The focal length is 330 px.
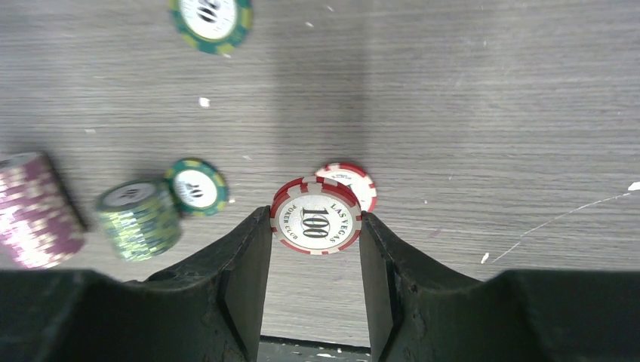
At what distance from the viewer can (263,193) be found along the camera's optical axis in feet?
0.65

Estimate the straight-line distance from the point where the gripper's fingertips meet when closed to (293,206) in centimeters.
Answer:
1.9

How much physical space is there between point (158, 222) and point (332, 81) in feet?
0.41

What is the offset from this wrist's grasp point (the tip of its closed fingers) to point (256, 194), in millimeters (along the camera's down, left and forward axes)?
(-9, 37, 51)

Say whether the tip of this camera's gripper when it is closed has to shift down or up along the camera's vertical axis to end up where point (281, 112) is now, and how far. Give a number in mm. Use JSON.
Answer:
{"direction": "up", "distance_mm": 54}

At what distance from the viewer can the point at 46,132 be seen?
0.20 m

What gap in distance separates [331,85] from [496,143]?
0.09m

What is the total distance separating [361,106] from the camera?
0.542 feet

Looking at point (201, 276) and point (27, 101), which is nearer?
point (201, 276)

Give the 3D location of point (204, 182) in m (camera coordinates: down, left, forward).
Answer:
(0.000, 0.071, 0.198)

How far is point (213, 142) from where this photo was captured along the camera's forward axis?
0.19 m

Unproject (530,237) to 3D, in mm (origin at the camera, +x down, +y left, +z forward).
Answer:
(32, -120, 186)

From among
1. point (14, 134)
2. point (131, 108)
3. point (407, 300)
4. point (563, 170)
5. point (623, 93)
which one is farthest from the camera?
point (14, 134)

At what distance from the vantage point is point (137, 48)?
6.63 inches

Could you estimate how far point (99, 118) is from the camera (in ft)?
0.63

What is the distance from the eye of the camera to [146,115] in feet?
0.61

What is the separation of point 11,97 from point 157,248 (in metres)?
0.13

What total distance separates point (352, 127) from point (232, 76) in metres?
0.07

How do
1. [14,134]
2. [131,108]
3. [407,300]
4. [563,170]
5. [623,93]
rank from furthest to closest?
[14,134], [131,108], [563,170], [623,93], [407,300]

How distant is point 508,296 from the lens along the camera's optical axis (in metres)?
0.04

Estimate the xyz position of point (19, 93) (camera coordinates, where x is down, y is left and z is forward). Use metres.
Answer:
(-0.053, 0.180, 0.192)

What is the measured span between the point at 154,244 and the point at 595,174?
24.0 cm

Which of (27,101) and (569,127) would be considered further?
(27,101)

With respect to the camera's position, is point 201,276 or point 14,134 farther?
point 14,134

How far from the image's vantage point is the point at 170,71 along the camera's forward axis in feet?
0.56

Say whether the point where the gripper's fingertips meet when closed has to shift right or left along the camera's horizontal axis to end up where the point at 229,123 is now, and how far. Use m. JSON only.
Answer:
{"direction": "left", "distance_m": 0.048}
